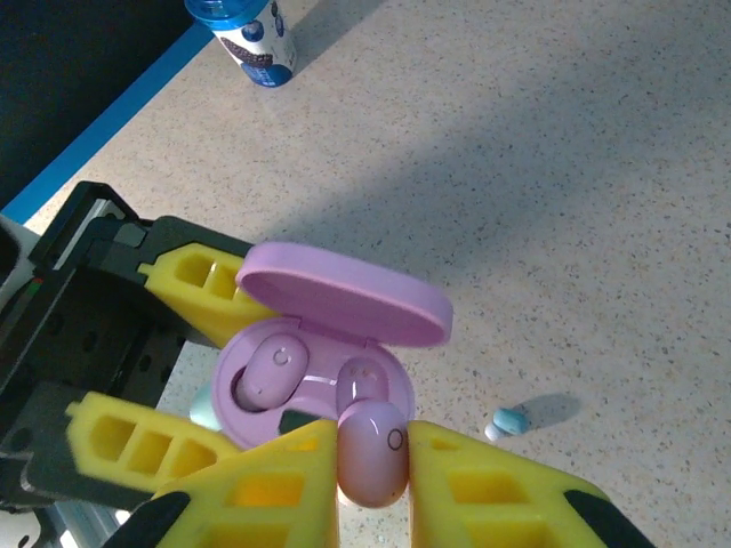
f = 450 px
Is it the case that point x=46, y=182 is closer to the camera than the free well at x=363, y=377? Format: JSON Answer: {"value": false}
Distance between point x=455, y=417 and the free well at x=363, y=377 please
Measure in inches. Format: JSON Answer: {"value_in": 8.4}
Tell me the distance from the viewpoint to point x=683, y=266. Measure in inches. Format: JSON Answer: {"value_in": 12.2}
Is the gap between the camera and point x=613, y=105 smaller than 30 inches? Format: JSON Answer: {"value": true}
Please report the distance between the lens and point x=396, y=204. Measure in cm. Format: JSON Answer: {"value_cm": 39.7}
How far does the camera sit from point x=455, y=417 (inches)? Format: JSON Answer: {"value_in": 12.3}
